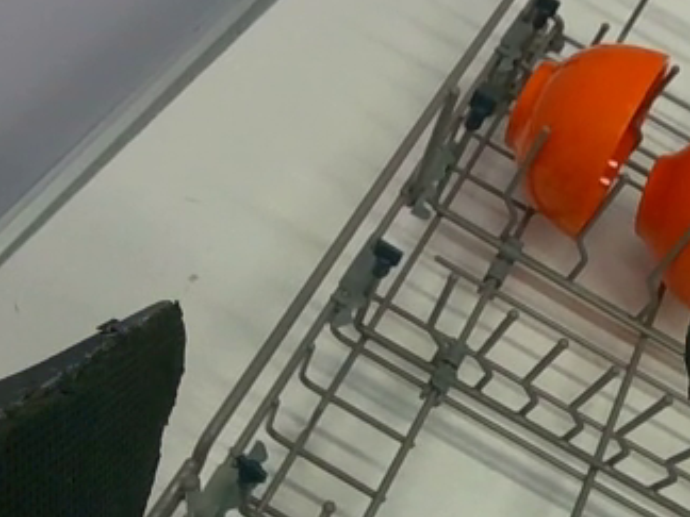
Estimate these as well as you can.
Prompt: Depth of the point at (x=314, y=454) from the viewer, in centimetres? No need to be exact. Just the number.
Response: 41

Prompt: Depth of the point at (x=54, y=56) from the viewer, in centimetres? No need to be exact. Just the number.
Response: 48

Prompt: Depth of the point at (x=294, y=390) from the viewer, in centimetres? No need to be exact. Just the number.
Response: 42

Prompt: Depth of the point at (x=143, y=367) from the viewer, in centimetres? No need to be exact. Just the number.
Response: 13

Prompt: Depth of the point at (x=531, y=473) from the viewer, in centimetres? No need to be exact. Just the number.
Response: 42

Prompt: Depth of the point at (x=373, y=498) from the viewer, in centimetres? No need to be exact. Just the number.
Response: 40

